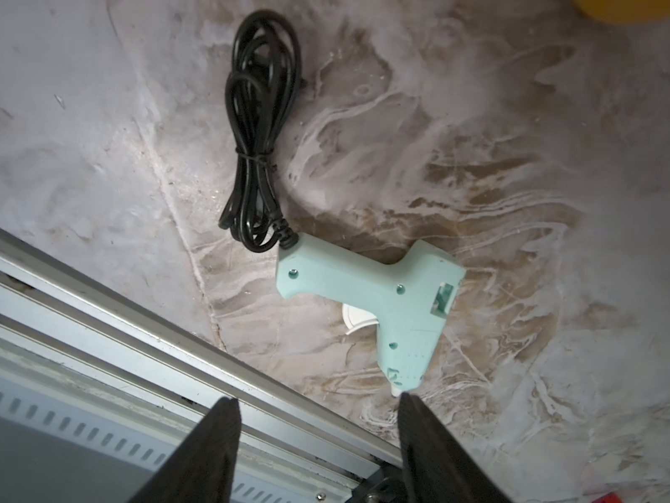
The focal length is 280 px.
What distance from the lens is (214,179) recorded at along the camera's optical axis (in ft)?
0.49

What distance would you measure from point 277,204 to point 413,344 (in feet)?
0.38

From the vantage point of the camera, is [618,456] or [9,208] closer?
[9,208]

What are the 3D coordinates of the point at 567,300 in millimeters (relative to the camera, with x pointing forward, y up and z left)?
(216, -34, -169)

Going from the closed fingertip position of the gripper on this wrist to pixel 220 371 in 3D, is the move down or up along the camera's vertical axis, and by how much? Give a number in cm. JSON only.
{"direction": "down", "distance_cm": 3.2}

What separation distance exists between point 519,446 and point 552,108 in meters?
0.29

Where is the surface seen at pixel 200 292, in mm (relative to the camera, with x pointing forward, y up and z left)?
(176, -24, 87)

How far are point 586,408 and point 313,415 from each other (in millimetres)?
254

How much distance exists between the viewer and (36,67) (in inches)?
4.71

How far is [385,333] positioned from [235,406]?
106 millimetres

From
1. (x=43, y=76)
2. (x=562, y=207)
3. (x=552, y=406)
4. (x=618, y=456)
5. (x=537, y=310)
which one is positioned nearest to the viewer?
(x=43, y=76)

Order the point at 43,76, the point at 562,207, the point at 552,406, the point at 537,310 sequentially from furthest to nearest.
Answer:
the point at 552,406 > the point at 537,310 > the point at 562,207 > the point at 43,76

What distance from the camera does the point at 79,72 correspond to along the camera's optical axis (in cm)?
12.3

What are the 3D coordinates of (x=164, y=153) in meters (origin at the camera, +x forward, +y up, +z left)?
(0.141, 0.047, 0.089)

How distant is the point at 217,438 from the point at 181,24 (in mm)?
154

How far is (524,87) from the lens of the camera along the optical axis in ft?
0.50

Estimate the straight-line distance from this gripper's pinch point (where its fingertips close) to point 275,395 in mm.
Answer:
145

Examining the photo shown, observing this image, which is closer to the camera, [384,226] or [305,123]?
[305,123]

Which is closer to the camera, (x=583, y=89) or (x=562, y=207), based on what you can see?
(x=583, y=89)

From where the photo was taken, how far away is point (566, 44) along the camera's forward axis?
14.7 cm

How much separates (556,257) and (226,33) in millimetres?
233

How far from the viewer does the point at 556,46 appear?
0.480ft

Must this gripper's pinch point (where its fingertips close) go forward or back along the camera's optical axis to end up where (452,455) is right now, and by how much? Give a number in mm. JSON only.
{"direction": "back", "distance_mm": 27}

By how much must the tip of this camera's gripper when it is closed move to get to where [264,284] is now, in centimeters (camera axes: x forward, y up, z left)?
(8.4, 3.0, 4.2)

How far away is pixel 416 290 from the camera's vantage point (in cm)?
16.4

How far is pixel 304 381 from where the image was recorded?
218mm

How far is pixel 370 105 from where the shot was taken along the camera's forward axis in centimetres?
14.5
